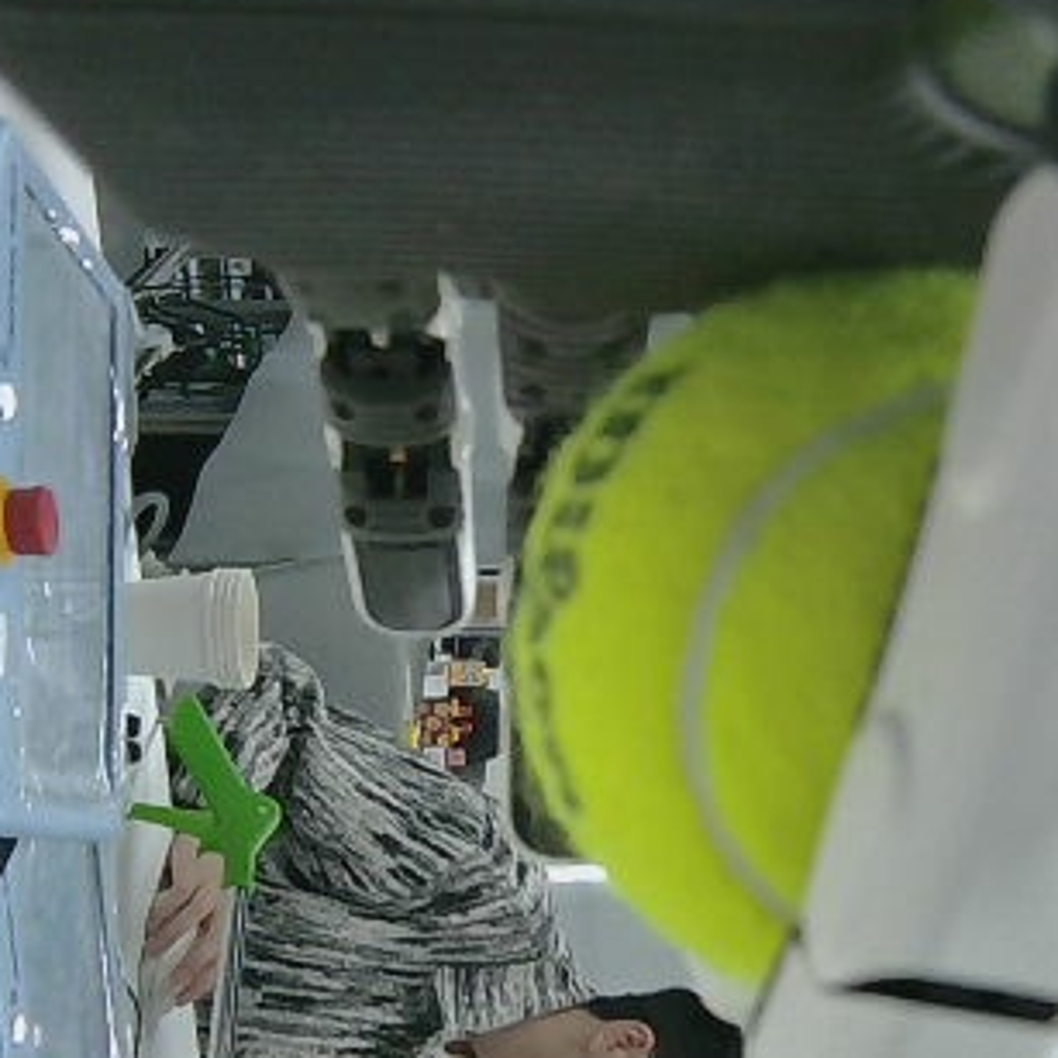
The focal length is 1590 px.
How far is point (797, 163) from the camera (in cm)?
9.1
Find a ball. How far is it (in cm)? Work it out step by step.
Location: (725, 529)
Opposite edges: (617, 890), (799, 279)
Size in pixels = √((799 - 617)² + (890 - 279)²) = 638 px
True size ≈ 4.4 cm
Distance from the camera = focal length × true size / size in pixels = 1590 × 4.4 / 638 = 11.0 cm
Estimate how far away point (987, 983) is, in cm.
9.4
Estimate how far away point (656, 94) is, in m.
0.085
